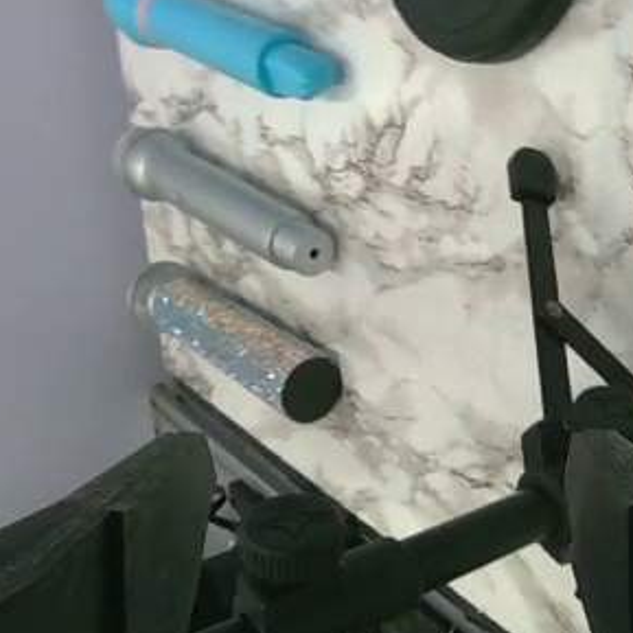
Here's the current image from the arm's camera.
Operator: Is the width of the round black knob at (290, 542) small enough for fingers that open to 1 centimeter?
Robot: No
Operator: The glittered microphone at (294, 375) doesn't move, so does the round black knob have to travel farther from the camera or closer to the camera to get to it?
Robot: farther
Operator: vertically in the picture, does the round black knob go down or up to reach the glittered microphone?
Robot: up
